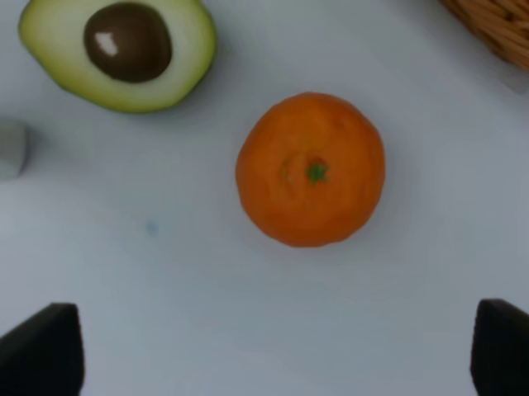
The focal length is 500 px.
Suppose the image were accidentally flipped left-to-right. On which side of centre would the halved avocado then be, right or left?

right

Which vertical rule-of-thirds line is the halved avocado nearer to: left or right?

left

